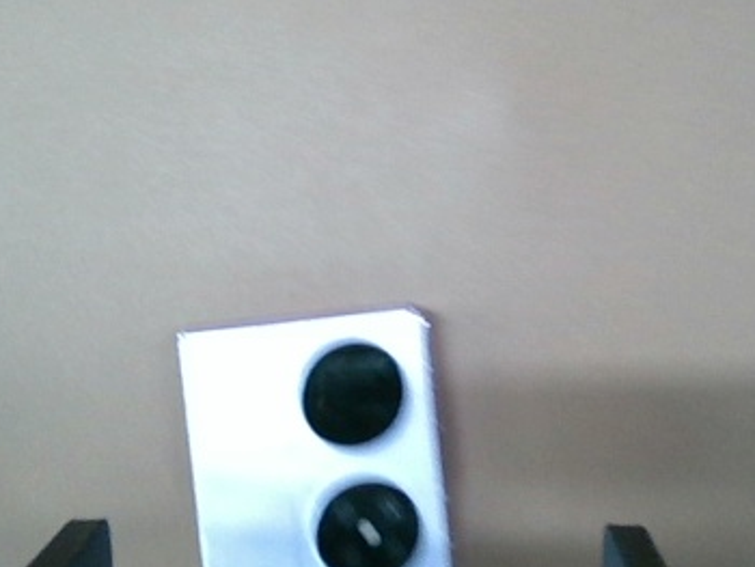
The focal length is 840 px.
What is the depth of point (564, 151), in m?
0.26
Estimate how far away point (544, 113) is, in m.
0.26
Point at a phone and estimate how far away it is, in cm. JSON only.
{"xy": [318, 466], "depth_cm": 24.2}
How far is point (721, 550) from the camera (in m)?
0.25
